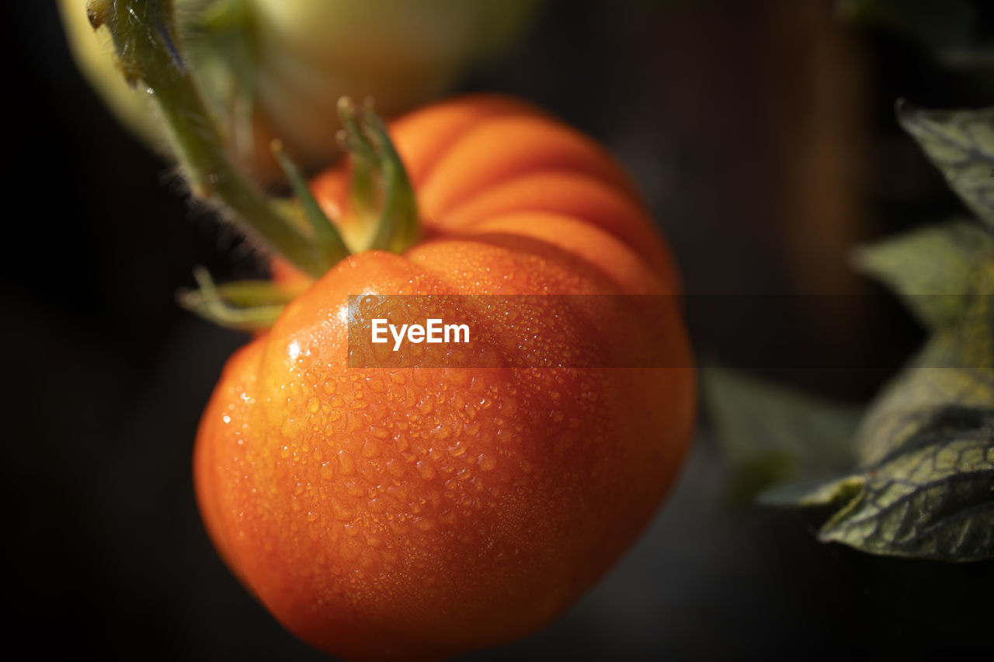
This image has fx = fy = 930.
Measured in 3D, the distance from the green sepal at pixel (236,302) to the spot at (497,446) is 49 mm.
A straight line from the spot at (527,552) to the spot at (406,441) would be 21 mm long.
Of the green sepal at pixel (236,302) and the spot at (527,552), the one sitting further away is the green sepal at pixel (236,302).
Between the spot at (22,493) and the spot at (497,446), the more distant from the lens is the spot at (22,493).
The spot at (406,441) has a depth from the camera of 111 mm.
